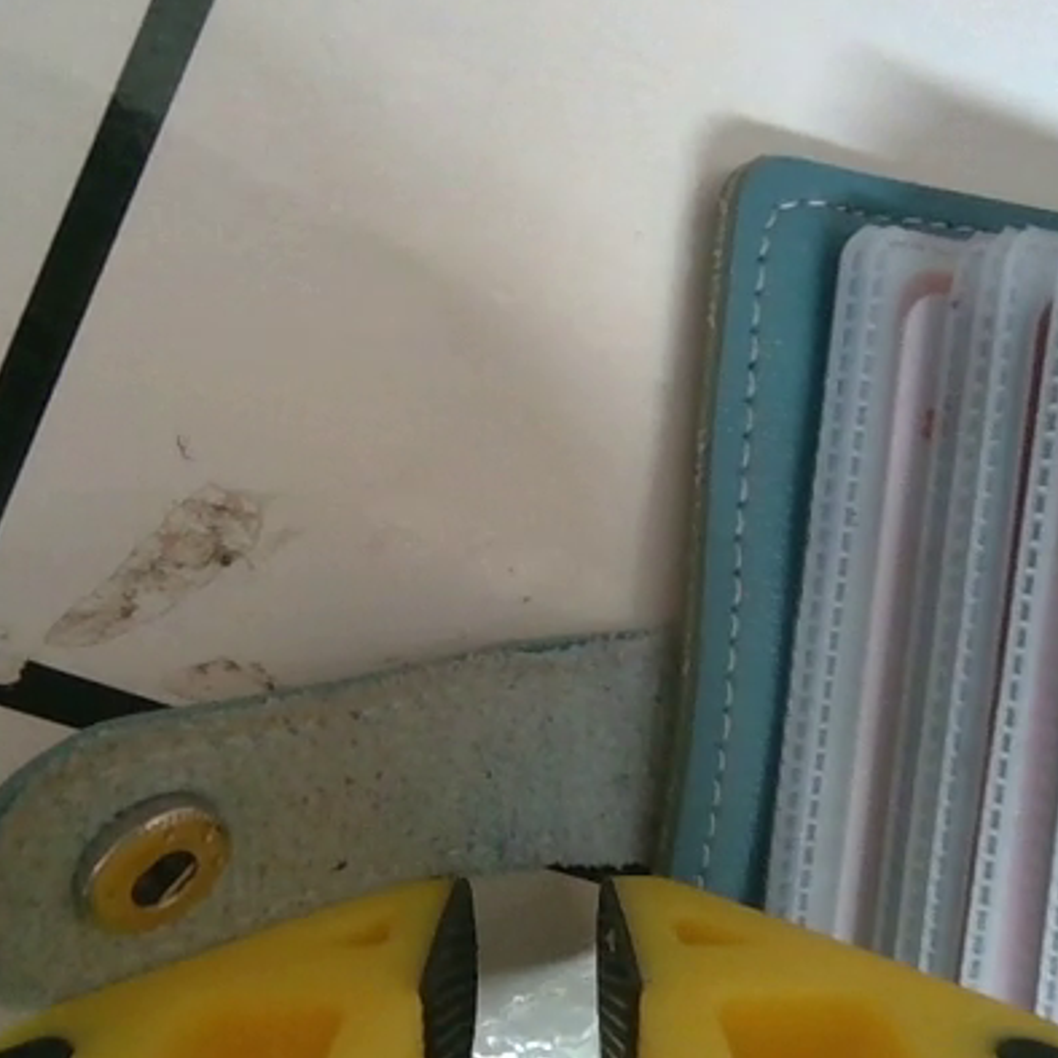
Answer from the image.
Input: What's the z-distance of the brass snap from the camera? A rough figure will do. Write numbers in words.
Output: eight centimetres
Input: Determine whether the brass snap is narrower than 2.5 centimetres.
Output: yes
